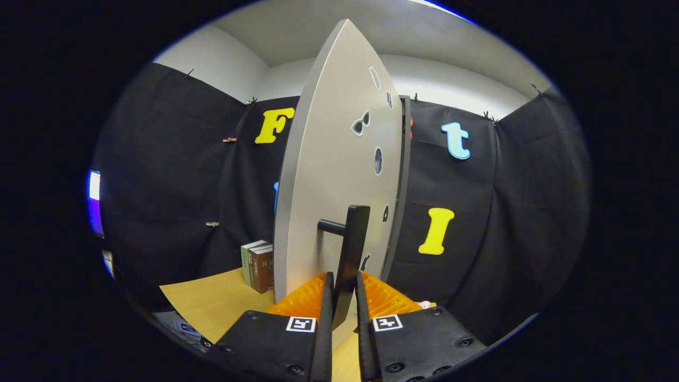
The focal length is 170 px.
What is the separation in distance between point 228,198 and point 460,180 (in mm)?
1365

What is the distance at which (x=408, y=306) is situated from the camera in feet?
0.253

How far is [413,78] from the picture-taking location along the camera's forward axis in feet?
2.624

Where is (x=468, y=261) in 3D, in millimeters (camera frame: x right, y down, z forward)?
(666, 387, 693)

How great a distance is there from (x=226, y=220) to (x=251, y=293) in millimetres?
624

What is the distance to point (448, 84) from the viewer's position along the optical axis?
749 millimetres

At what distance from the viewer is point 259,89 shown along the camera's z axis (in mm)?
1000

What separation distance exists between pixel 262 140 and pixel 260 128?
0.107 metres

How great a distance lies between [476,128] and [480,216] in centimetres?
55.6

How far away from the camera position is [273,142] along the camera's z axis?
0.932m

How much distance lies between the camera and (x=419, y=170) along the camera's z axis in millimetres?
762

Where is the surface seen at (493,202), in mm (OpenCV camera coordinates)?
(776, 29, 657)

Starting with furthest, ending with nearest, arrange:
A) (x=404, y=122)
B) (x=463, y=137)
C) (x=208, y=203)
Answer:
(x=208, y=203) > (x=463, y=137) > (x=404, y=122)

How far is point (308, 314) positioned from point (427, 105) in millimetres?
1052

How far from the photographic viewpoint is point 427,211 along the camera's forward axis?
760 millimetres

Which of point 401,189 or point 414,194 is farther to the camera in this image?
point 414,194

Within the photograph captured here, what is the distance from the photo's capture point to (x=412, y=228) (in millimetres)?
777

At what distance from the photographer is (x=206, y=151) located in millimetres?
797

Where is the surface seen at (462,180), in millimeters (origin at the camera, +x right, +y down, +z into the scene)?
(588, -99, 717)

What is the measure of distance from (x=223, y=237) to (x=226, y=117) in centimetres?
94.7

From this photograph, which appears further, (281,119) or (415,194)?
(281,119)

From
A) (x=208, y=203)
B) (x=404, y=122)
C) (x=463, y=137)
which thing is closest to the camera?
(x=404, y=122)
